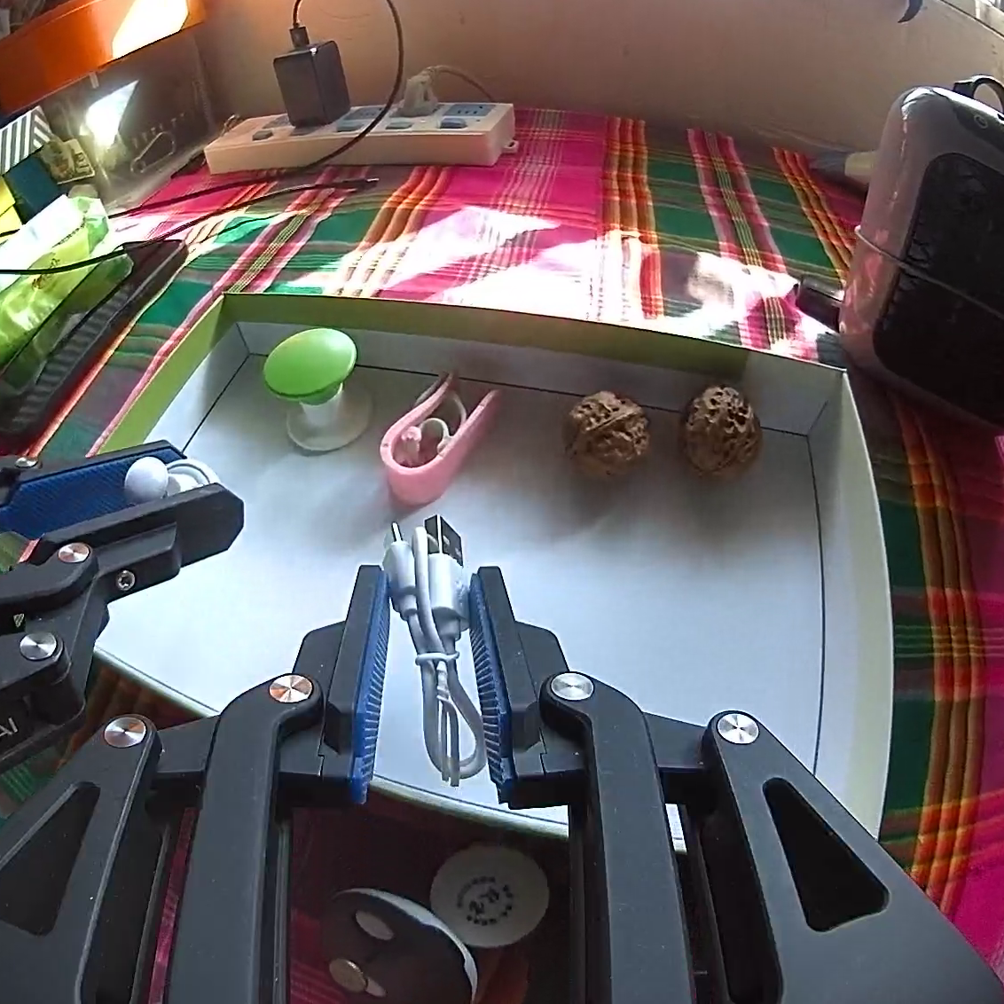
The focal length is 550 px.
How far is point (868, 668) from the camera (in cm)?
9.5
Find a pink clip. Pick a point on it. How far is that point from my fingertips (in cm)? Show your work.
Where the fingertips would meet: at (427, 596), depth ≈ 12.9 cm
Pink clip: at (424, 453), depth ≈ 17.6 cm
Ahead = object depth − fingertip depth = 17.6 − 12.9 = 4.7 cm
Right of the fingertips ≈ -0.1 cm
Down from the fingertips ≈ -3.4 cm
Distance = √(ahead² + right² + down²) = √(4.7² + (-0.1)² + (-3.4)²) = 5.8 cm
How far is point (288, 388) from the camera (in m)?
0.174
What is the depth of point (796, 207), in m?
0.274
